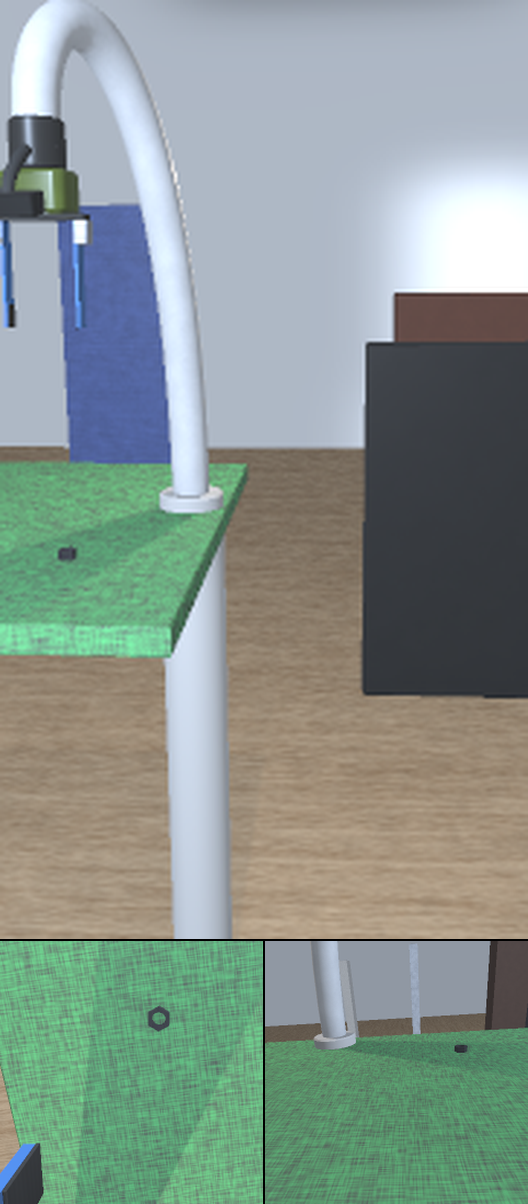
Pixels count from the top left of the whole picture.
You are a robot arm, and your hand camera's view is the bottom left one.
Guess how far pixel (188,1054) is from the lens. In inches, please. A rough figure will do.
15 in from the camera.
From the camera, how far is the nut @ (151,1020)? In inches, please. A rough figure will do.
Roughly 14 in.
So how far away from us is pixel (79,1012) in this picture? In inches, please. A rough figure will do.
About 15 in from the camera.
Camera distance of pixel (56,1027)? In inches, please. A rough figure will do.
The depth is 15 in.
